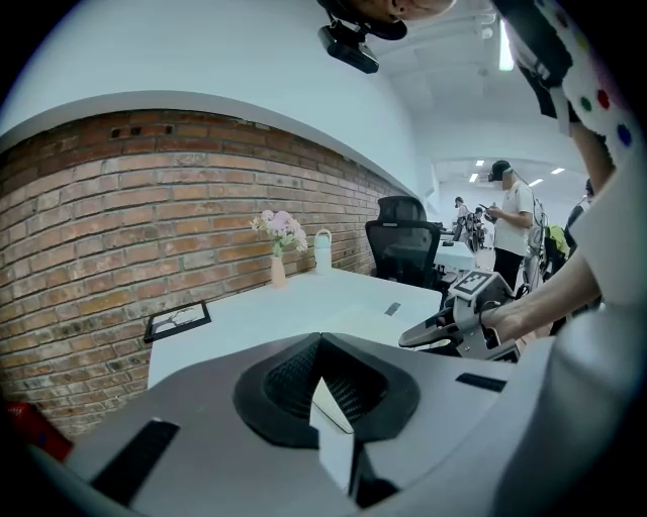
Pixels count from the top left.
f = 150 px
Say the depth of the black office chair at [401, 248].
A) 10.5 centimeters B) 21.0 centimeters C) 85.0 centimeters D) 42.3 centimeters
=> C)
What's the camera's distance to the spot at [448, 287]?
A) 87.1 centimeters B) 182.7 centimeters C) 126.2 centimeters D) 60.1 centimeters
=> A)
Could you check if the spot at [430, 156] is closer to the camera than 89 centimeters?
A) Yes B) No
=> B)
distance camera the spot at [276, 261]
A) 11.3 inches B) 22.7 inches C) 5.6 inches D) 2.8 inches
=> B)
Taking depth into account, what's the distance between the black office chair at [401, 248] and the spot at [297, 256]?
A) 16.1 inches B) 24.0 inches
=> B)
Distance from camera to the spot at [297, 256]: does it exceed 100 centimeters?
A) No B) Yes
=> A)
